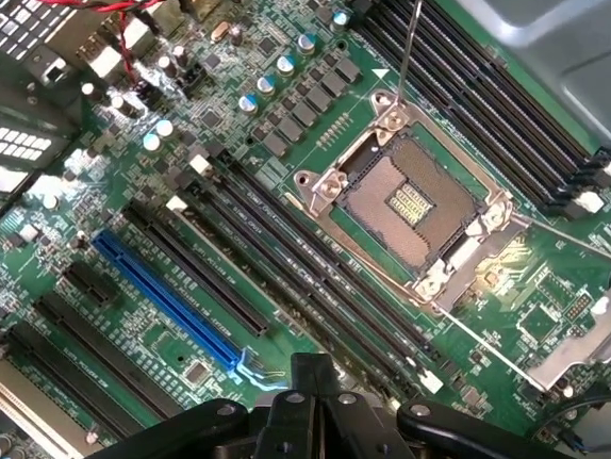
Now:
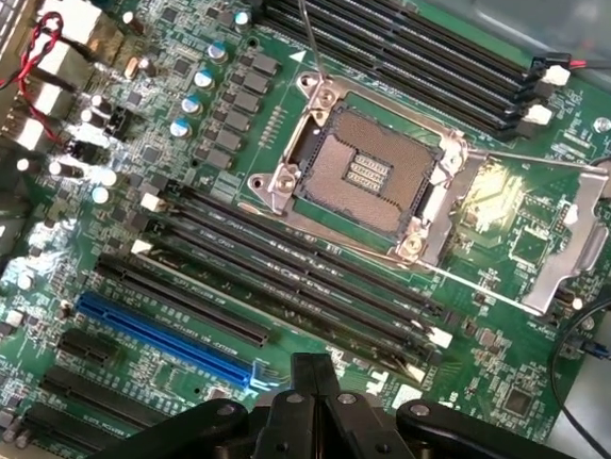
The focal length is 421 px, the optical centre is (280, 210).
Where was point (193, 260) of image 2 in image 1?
[218, 232]
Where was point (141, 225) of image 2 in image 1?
[182, 183]
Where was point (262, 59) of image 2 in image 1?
[346, 63]
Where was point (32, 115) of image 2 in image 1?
[114, 45]
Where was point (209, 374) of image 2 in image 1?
[197, 346]
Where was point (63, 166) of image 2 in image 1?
[125, 103]
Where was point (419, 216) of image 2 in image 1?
[446, 261]
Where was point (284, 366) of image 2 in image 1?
[271, 362]
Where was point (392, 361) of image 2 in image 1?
[378, 389]
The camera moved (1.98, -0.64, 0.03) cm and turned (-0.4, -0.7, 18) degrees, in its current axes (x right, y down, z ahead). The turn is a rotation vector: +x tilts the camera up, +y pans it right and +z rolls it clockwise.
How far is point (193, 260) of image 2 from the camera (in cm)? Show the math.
Same point in image 1: (218, 232)
Lens distortion: small
With the camera's turn undone = (218, 232) rotated by (0.4, 0.7, -18) degrees = (233, 246)
Shift in x = 233 − 193 = 40 px
Pixels from centre = 233 − 280 = -47 px
Depth = (focal length × move right − pixels from centre × move ahead) ÷ shift = (421 × 1.98 − (-47) × 0.03) ÷ 40 = (833.58 − (-1.41)) ÷ 40 = 834.99 ÷ 40 = 20.9 cm
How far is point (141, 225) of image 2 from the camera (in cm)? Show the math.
Same point in image 1: (182, 183)
Lens distortion: small
With the camera's turn undone = (182, 183) rotated by (0.4, 0.7, -18) degrees = (183, 211)
Shift in x = 183 − 141 = 42 px
Pixels from centre = 183 − 280 = -97 px
Depth = (focal length × move right − pixels from centre × move ahead) ÷ shift = (421 × 1.98 − (-97) × 0.03) ÷ 42 = (833.58 − (-2.91)) ÷ 42 = 836.49 ÷ 42 = 19.9 cm
